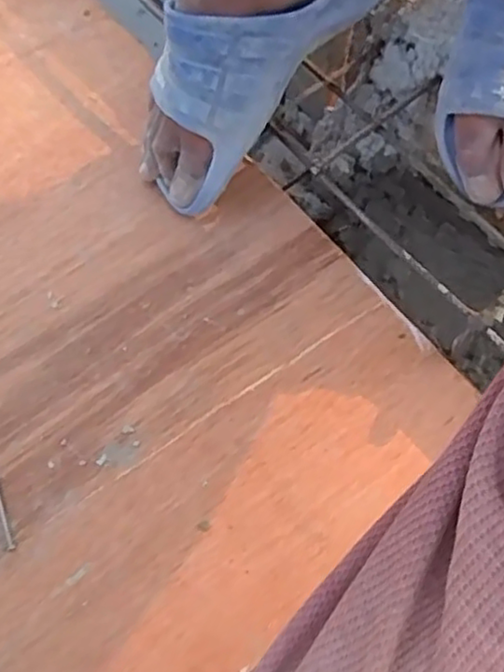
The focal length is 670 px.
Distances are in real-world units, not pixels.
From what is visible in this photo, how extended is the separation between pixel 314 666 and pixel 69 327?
1.141ft

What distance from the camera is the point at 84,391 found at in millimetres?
470

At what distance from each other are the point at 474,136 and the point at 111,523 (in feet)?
1.142

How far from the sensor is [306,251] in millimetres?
507

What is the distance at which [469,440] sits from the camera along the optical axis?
18.6 cm

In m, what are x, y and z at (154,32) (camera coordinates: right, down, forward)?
(-0.096, -0.305, 0.715)

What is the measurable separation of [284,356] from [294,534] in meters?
0.126

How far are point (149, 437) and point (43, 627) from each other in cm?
13.2

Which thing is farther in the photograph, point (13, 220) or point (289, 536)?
point (13, 220)

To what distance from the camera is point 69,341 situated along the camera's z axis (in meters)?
0.489

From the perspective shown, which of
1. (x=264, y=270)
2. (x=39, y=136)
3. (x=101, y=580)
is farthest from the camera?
(x=39, y=136)

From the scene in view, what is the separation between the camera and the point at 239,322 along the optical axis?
1.591ft

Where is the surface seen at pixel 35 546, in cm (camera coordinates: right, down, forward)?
(-13.5, 13.3, 42.0)

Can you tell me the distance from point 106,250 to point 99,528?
0.213 m

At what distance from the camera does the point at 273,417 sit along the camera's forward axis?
448 millimetres

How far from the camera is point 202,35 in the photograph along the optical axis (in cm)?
46.3

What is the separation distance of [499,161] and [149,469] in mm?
308

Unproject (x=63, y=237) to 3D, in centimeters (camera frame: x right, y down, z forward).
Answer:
(-14.4, -7.4, 53.2)

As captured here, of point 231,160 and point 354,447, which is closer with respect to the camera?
point 354,447

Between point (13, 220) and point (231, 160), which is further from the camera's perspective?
point (13, 220)

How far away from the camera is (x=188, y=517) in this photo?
420 mm

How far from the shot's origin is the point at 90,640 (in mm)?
389

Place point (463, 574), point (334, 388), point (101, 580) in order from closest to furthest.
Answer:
point (463, 574) → point (101, 580) → point (334, 388)
